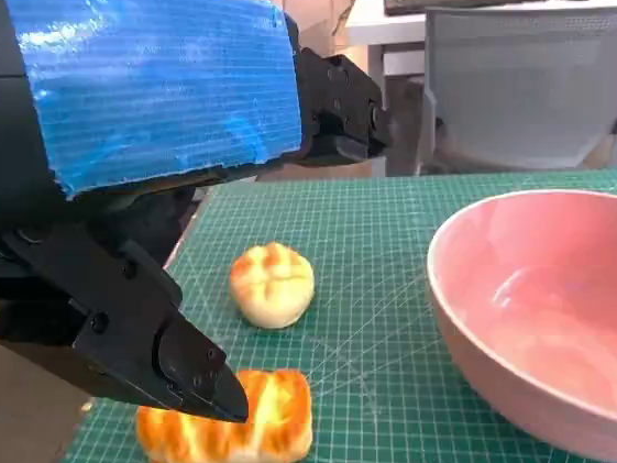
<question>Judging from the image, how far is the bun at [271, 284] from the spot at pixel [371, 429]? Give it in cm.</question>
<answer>13.2 cm.</answer>
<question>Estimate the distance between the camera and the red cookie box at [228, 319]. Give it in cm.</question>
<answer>I'd need a view that shows the red cookie box, and this one doesn't.</answer>
